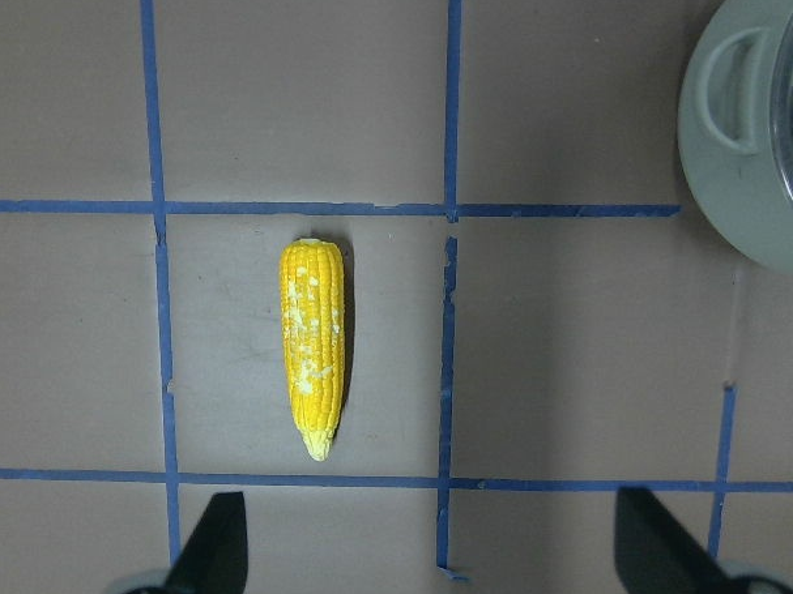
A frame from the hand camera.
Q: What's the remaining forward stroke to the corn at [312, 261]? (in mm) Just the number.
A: 313
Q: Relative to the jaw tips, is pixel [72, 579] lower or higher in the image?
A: lower
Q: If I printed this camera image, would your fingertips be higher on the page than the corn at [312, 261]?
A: no
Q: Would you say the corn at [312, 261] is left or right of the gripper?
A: left
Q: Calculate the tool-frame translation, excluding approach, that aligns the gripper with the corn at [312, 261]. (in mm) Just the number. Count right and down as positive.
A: -63, -44
